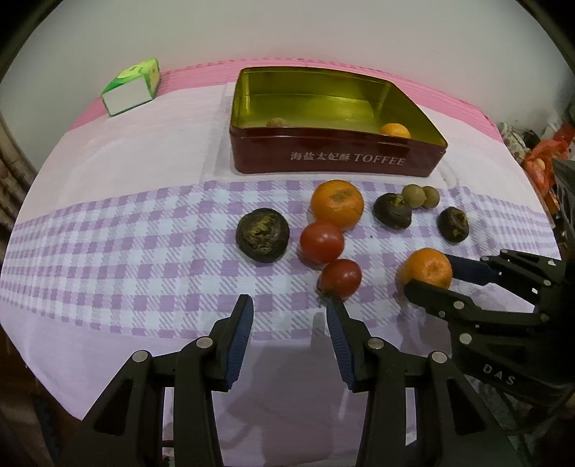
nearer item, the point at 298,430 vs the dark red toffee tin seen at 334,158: point at 298,430
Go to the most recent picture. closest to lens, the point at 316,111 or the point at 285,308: point at 285,308
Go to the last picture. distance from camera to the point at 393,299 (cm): 15.4
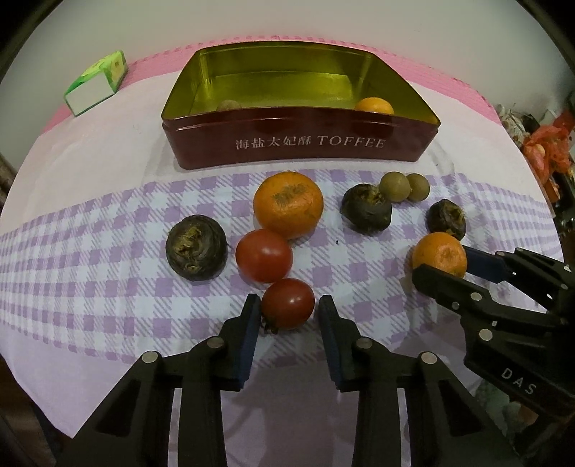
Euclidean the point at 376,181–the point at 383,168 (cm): 2.0
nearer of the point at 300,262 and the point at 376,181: point at 300,262
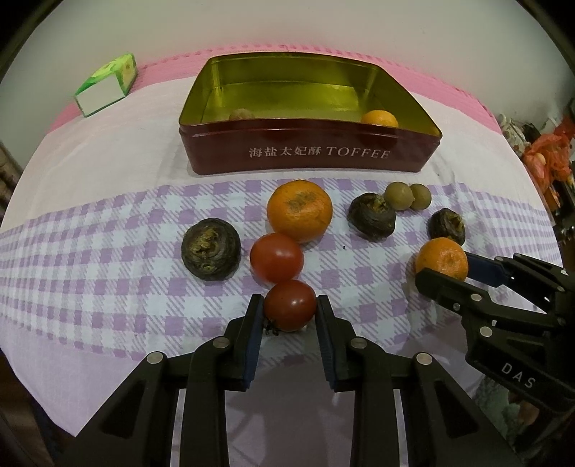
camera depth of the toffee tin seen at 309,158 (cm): 17.0
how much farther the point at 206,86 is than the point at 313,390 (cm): 8.7
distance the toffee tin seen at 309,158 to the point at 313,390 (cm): 16.9
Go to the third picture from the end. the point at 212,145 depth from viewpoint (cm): 21.7
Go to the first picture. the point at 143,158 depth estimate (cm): 20.6
